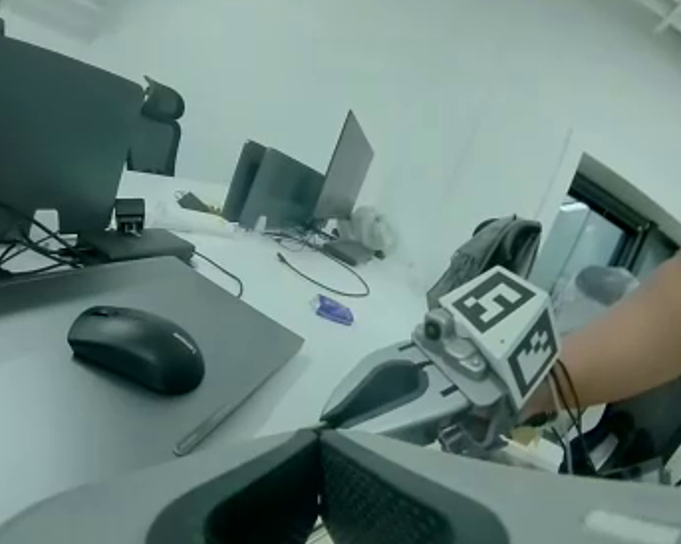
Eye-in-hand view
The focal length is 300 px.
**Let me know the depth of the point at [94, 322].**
0.190 meters

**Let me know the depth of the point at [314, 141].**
1.779 meters

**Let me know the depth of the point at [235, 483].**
0.060 meters

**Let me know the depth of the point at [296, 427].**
0.261 meters

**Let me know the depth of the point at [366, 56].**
1.628 meters

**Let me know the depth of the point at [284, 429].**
0.252 meters

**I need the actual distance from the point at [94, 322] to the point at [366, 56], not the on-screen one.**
2.012 meters

